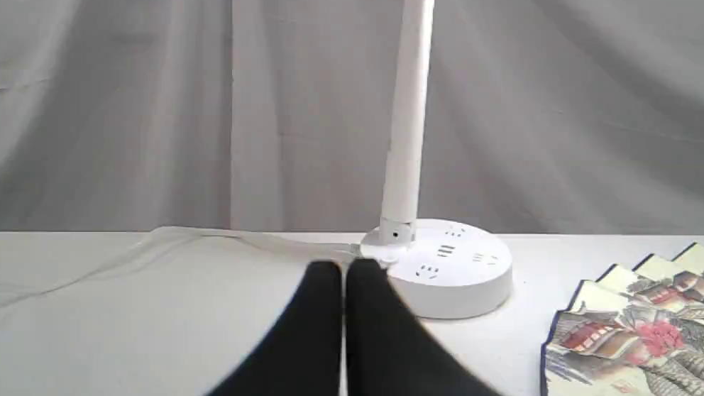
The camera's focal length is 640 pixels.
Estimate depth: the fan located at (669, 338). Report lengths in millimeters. 539 millimeters
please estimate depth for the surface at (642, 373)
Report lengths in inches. 19.7 inches
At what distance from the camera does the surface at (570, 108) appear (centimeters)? 159.6 centimeters
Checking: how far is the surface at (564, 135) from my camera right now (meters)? 1.619 meters
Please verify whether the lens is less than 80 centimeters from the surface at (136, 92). No
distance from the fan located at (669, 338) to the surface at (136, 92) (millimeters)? 1208 millimeters
